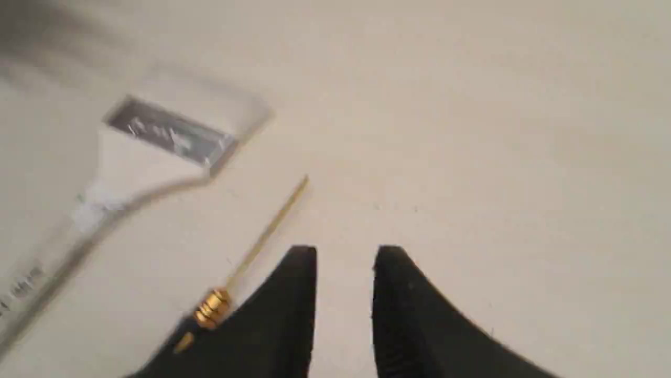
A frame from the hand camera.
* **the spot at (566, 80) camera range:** 312 mm
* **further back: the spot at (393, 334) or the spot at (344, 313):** the spot at (344, 313)
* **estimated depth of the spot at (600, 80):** 310 mm
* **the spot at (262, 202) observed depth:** 282 mm
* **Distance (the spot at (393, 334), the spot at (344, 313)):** 156 mm
